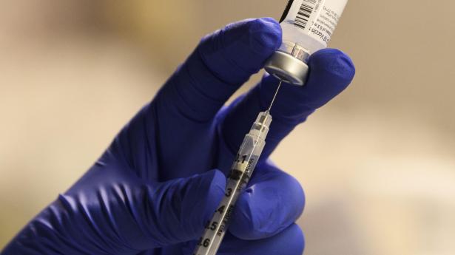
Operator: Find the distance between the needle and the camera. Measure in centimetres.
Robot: 25.8 cm
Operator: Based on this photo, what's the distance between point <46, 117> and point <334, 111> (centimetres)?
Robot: 11.8 cm
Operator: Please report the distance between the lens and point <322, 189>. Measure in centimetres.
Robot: 32.8 cm
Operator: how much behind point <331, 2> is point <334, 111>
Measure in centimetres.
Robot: 8.8 cm
